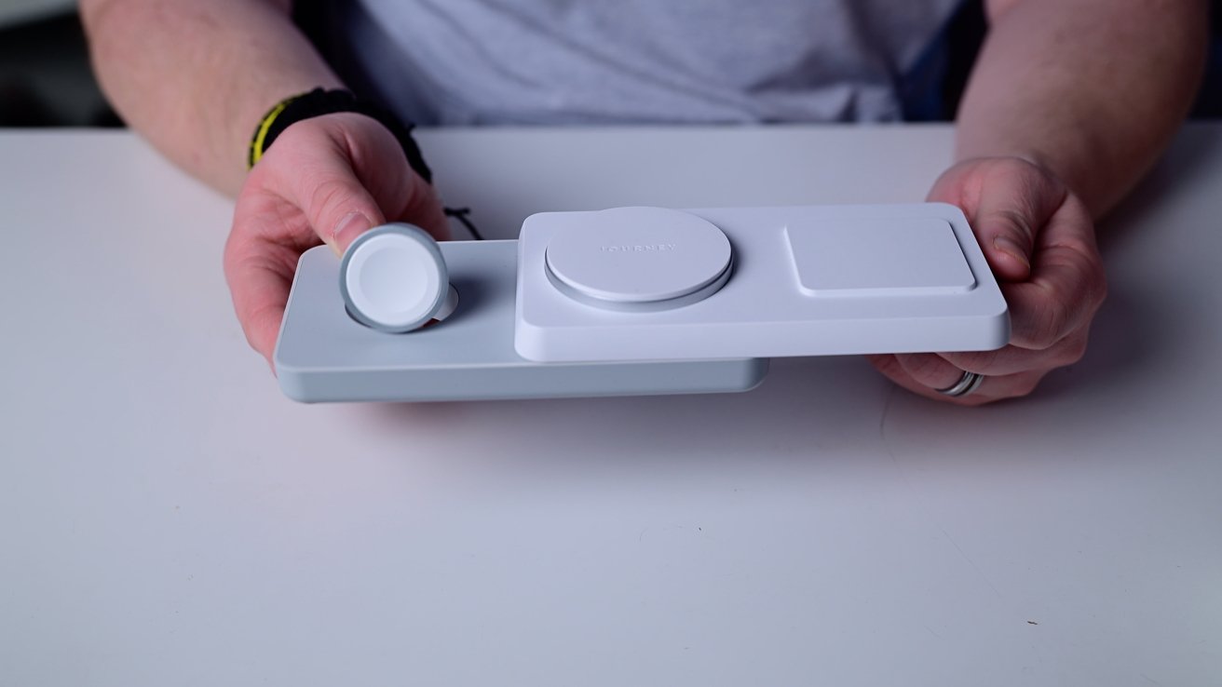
How far into the scene is the charger base platform at (457, 347), counting from the camera? Roughly is fine. Spell it out.
forty-three centimetres
Camera-wise, the raised charging puck at (641, 260) or the black beaded bracelet, which is closer?
the raised charging puck
Is it the point at (645, 343) or the point at (86, 269) that's closer to the camera?
the point at (645, 343)
How far into the scene is the point at (936, 3), counting from the camera? Roughly is fine. Spell it out.
sixty-eight centimetres
Need depth of the point at (1065, 150) from the camera. Roughly is fine. Spell it out.
fifty-six centimetres
Please determine how far apart the black beaded bracelet at (328, 108) and the charger base platform at (457, 347) are. Roughly is fine. Spell it out.
fifteen centimetres
Please compute the straight-line distance between the point at (645, 343) and the raised charging puck at (641, 260). Roughly is fine. Spell it out.
three centimetres
